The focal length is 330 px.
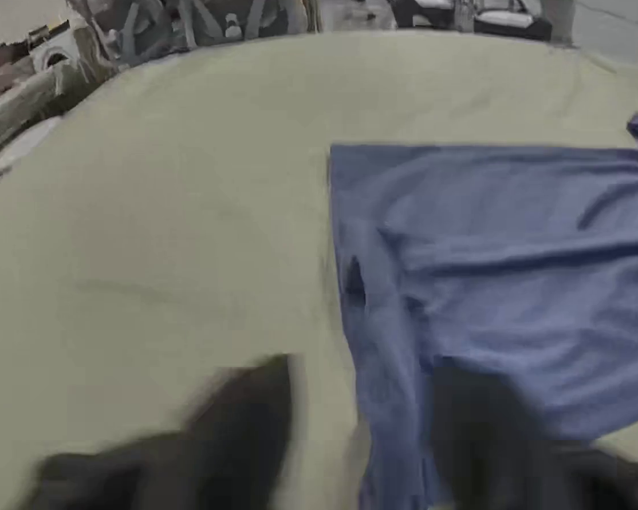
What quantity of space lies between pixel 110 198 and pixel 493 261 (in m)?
0.426

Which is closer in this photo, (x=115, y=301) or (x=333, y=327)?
(x=333, y=327)

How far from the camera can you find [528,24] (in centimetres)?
187.2

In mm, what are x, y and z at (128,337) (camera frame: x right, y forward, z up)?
(-149, 225, -67)

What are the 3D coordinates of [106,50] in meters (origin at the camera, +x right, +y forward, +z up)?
(-1.026, 1.109, 0.896)

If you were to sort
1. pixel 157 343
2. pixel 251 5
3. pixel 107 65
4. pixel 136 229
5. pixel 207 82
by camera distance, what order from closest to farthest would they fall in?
pixel 157 343 → pixel 136 229 → pixel 207 82 → pixel 251 5 → pixel 107 65

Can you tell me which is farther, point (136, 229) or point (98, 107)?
point (98, 107)

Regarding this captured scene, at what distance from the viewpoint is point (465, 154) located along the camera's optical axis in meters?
0.310

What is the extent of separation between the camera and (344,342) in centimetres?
20.4

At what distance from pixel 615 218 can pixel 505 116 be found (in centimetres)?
23.0

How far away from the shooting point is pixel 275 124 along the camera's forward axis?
0.422 m

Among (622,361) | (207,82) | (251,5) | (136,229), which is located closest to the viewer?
(622,361)

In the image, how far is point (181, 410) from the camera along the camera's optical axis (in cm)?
18.5

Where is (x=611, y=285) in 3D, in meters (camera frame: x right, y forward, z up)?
(0.228, 0.186, -0.031)

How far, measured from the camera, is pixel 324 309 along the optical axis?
22.3 centimetres

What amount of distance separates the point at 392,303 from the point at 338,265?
5.5 centimetres

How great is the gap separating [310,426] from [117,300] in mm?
195

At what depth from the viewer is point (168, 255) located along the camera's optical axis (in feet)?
0.916

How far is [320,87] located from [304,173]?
259 millimetres

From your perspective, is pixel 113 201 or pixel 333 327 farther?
pixel 113 201

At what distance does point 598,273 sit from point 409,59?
22.84 inches

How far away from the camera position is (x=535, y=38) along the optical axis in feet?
6.356

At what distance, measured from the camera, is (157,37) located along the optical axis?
112.0cm
